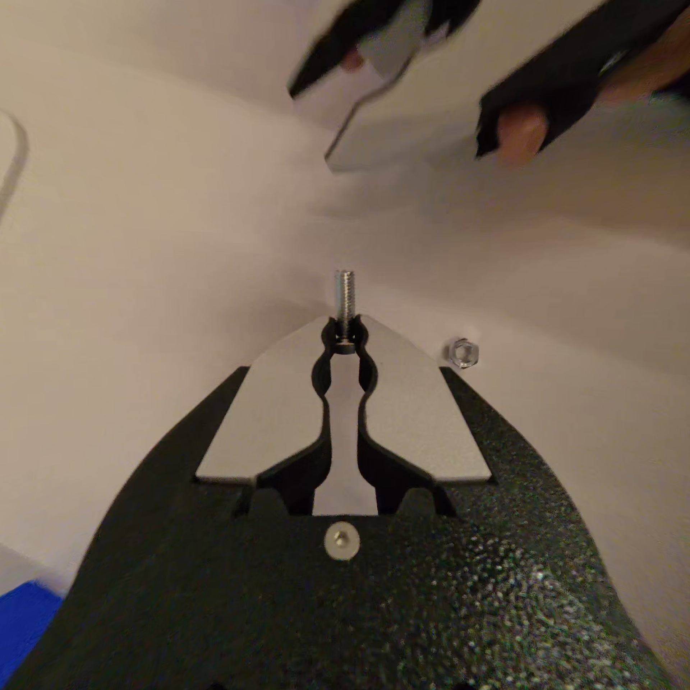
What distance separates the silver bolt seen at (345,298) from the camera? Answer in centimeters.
13.0 cm.

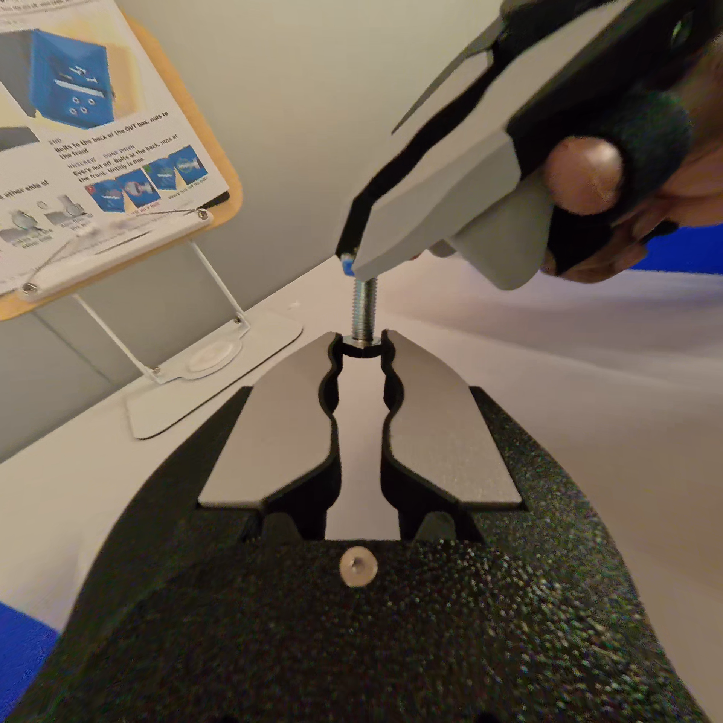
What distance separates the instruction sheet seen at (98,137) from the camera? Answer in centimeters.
32.6 cm.

